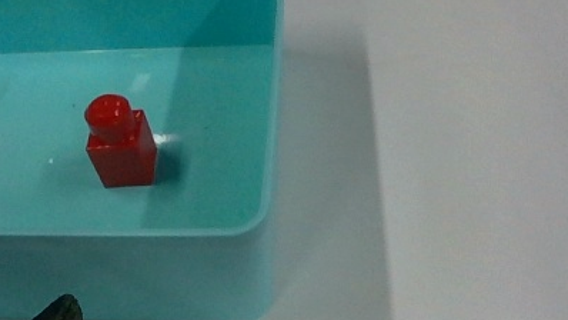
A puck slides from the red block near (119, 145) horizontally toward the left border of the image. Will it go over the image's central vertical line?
no

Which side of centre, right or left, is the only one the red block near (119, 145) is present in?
left

